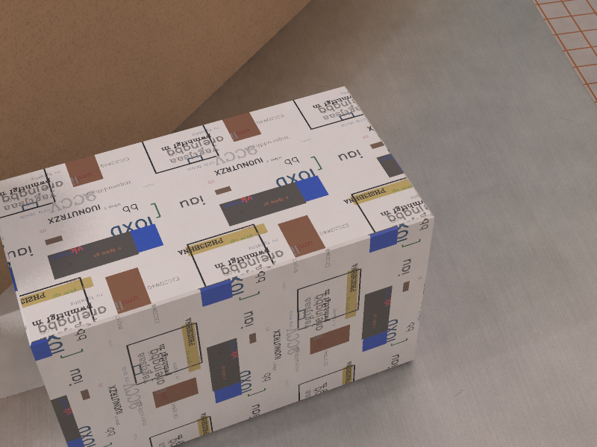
The point at x=271, y=236 is less than 20 centimeters from camera, true?

No.

Range to the point at x=251, y=299, in cm? Use a full sentence.

The distance between the lens and the point at x=251, y=299 is 29.2 centimeters.

Estimate the distance from the camera to the box at x=216, y=271. In cm, please. Tell me briefly.

The scene depth at the box at x=216, y=271 is 28.3 centimeters.

